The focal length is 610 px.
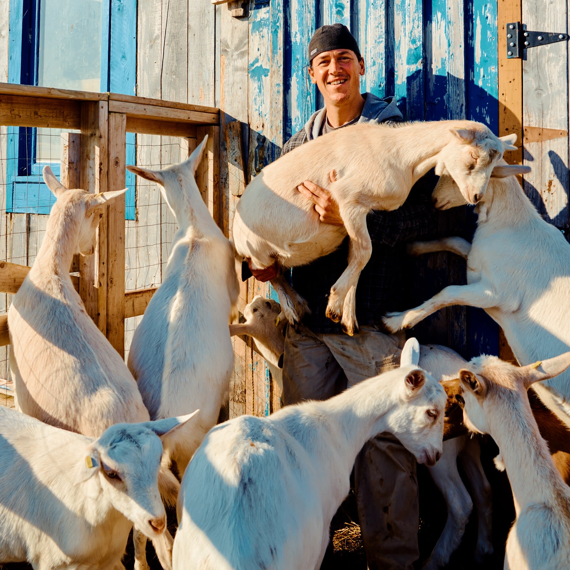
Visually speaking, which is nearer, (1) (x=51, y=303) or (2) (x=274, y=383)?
(1) (x=51, y=303)

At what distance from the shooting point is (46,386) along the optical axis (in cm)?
321

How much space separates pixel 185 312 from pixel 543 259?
2.04 metres

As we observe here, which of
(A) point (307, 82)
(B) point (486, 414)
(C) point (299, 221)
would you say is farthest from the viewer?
(A) point (307, 82)

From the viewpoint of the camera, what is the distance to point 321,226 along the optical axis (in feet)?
11.6

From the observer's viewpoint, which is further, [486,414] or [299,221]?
[299,221]

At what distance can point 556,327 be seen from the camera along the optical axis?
10.9 ft

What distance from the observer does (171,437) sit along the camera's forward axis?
3.25 metres

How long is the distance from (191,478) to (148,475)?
0.57ft

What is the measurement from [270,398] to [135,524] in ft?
7.60

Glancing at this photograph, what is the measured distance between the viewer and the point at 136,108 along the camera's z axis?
418 centimetres

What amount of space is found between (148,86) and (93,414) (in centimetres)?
339

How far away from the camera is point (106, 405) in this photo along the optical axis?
310cm

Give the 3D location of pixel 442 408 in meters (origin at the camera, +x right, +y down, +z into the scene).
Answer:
(0.76, 0.60, 2.96)

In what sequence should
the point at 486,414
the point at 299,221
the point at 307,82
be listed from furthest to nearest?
the point at 307,82
the point at 299,221
the point at 486,414

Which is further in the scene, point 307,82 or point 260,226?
point 307,82

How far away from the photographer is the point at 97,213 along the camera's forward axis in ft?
12.3

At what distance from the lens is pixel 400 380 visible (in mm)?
2938

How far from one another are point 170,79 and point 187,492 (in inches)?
153

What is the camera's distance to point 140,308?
14.7 feet

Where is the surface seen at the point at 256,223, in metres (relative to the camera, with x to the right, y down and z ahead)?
(-0.17, -0.37, 3.71)

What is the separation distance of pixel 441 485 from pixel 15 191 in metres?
5.07

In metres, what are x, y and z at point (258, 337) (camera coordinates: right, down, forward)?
(-0.19, 0.38, 4.43)
